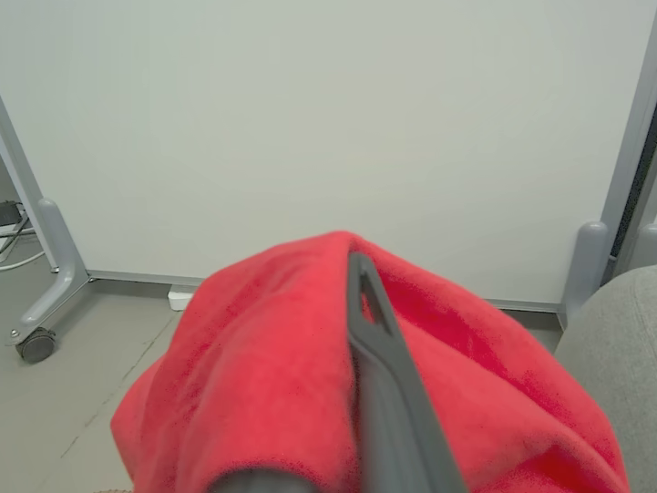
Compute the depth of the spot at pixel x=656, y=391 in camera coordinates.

Looks like 12 inches.

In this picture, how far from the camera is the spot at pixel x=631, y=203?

Depth: 25 inches.

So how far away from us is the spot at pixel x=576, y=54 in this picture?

Looks like 21 inches.

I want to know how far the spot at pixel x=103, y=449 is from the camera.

Around 26 inches.

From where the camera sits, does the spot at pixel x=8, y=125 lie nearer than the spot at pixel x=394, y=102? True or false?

False

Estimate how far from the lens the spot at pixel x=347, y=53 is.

That's 23 inches.

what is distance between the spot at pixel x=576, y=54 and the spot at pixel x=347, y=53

Somewhere around 11 inches.

